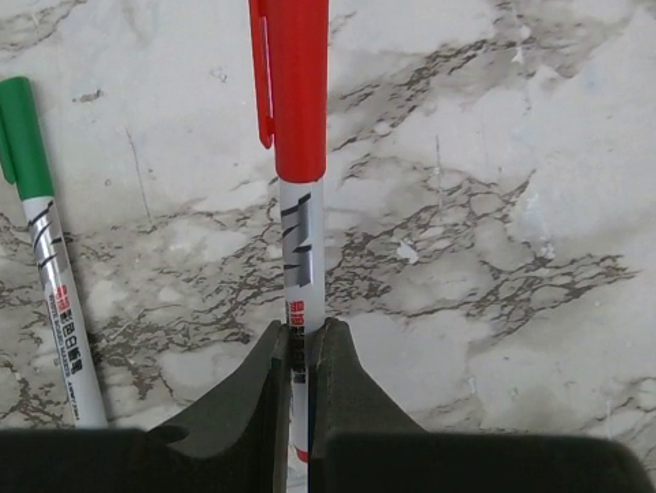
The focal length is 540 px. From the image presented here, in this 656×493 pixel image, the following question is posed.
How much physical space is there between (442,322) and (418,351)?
14mm

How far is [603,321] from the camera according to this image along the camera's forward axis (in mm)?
208

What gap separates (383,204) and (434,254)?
27mm

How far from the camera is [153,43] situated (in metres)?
0.193

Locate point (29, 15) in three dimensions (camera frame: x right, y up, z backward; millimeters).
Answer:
(-105, 81, -190)

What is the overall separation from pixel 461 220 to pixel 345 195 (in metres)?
0.045

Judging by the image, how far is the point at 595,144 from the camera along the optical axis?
0.679 feet

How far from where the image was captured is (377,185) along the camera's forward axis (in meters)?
0.200

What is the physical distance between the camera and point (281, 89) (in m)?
0.106

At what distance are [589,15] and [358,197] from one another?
0.115 m

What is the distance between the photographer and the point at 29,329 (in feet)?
0.623

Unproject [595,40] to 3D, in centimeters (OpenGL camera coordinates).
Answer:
(10.3, 7.9, -20.7)

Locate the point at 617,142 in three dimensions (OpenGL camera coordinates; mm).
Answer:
(113, 40, -208)

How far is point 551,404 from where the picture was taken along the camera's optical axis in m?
0.206

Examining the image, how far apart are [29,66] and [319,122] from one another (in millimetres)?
135

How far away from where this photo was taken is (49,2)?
7.50 inches

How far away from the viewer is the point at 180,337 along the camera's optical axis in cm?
19.4

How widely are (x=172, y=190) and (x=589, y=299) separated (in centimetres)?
16.4
